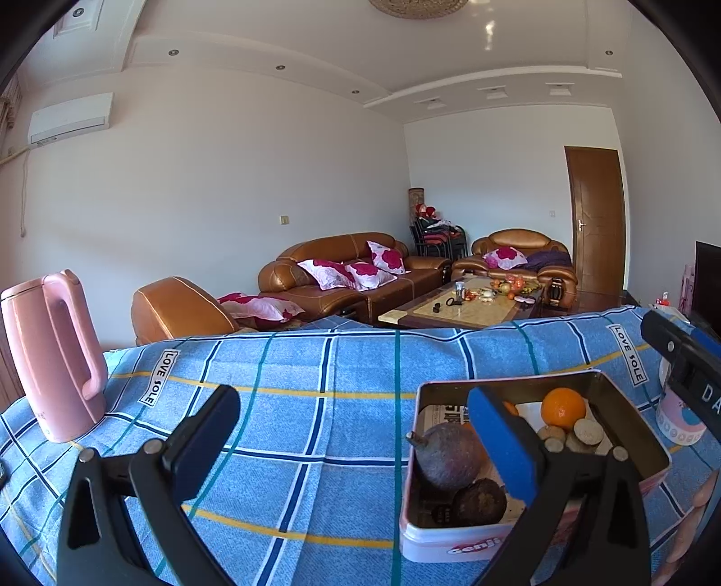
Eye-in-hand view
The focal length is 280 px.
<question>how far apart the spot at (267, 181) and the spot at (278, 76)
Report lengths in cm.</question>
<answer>134.3 centimeters or so.</answer>
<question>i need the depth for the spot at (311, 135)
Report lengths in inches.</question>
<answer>The depth is 104.9 inches.</answer>
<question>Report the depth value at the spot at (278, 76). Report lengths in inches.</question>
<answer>Close to 85.0 inches.</answer>
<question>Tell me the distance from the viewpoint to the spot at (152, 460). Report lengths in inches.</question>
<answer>Looks like 2.1 inches.</answer>
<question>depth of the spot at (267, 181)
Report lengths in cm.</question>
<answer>The depth is 238.2 centimeters.</answer>
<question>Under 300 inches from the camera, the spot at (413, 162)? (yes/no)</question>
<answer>yes</answer>
